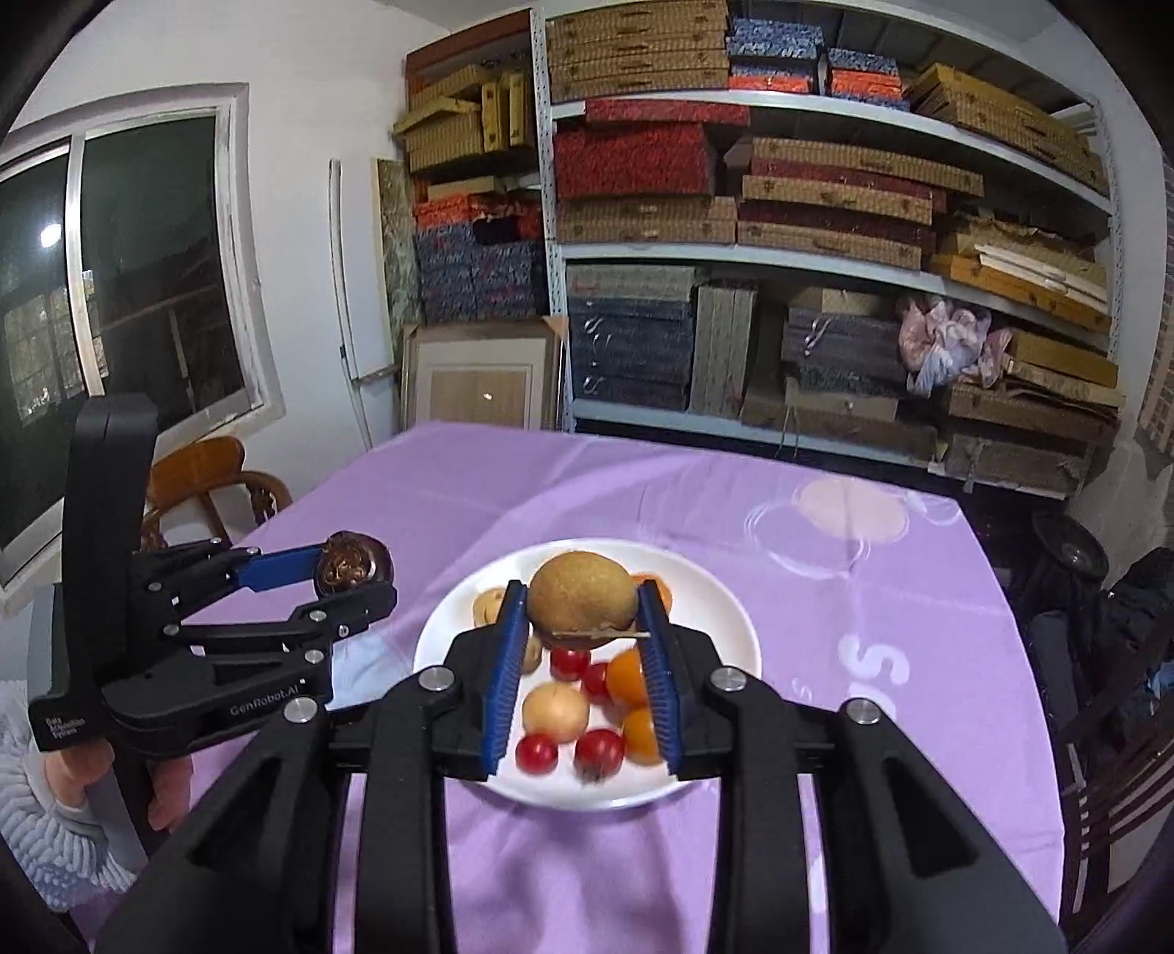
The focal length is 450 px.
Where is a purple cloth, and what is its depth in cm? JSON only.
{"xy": [843, 587], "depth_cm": 38.7}
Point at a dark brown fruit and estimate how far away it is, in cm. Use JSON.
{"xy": [352, 569], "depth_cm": 19.4}
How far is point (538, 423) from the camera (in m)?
1.42
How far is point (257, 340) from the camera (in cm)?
113.1
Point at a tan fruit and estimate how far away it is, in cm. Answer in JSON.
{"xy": [582, 595], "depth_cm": 11.0}
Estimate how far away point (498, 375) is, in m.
1.43
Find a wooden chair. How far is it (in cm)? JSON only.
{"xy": [213, 478], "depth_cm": 82.5}
